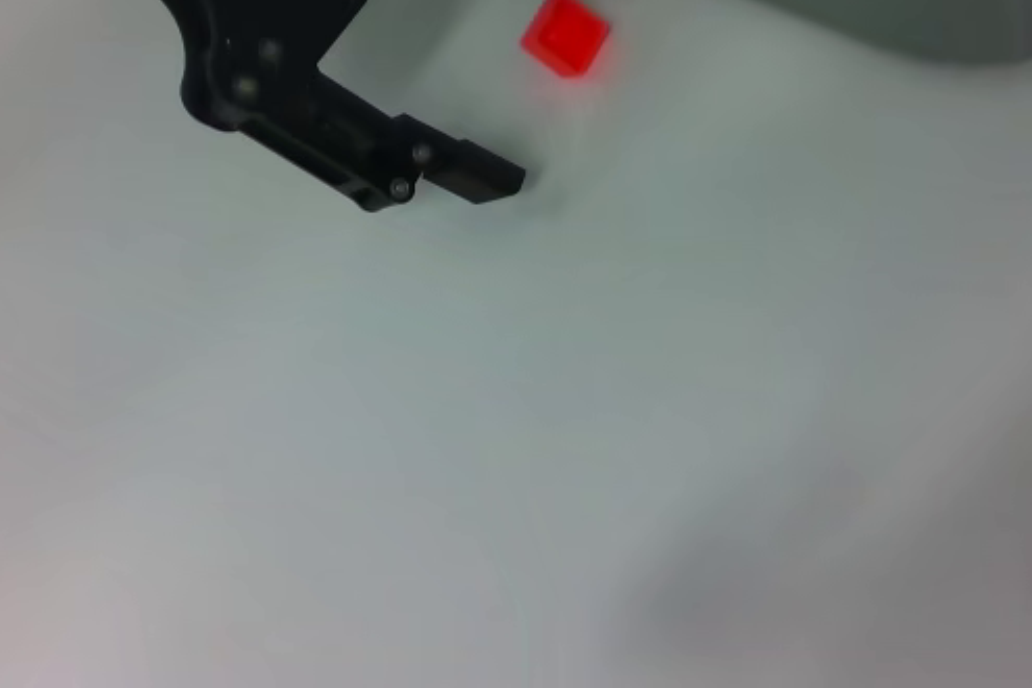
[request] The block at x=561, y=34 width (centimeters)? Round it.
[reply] 2 cm
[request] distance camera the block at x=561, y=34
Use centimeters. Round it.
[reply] 32 cm
